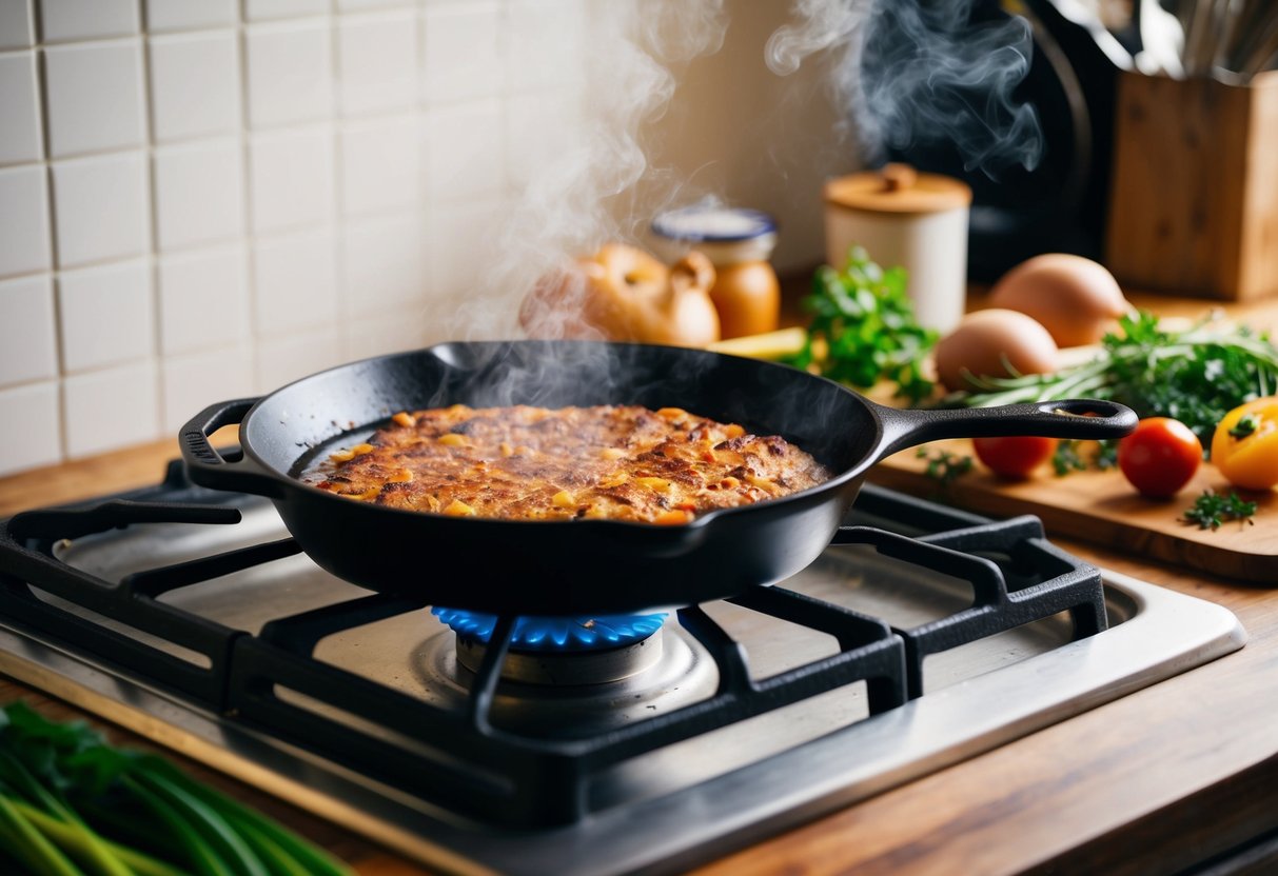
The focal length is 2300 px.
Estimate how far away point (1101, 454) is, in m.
1.202
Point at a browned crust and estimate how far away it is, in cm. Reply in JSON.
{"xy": [568, 462], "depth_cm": 104.7}
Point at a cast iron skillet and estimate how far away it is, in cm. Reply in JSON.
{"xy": [584, 545], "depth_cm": 90.1}
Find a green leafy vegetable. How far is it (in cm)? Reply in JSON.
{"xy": [865, 329], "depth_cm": 130.9}
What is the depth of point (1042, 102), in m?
1.498
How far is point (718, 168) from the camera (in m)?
1.504
